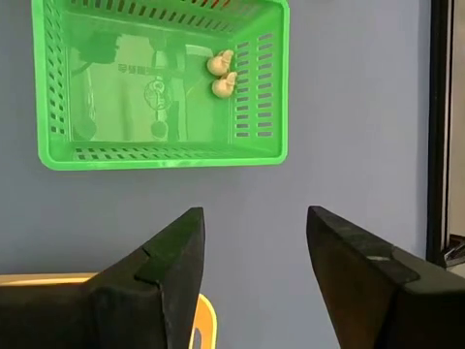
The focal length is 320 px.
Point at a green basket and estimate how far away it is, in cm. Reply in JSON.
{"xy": [133, 114], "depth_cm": 22.4}
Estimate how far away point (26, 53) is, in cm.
19.3
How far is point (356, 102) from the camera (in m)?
0.334
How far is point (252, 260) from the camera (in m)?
0.281
